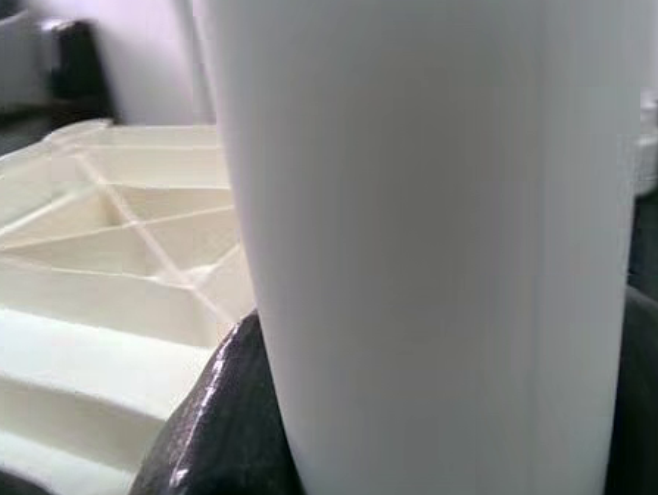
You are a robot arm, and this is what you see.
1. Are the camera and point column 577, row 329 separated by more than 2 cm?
Yep
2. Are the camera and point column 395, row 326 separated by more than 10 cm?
Nope
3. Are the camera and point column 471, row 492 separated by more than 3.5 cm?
Yep
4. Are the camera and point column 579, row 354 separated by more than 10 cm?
Nope
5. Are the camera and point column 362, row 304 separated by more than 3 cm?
Yep
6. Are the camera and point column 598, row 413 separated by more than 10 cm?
Nope
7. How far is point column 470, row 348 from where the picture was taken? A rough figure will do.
5 cm
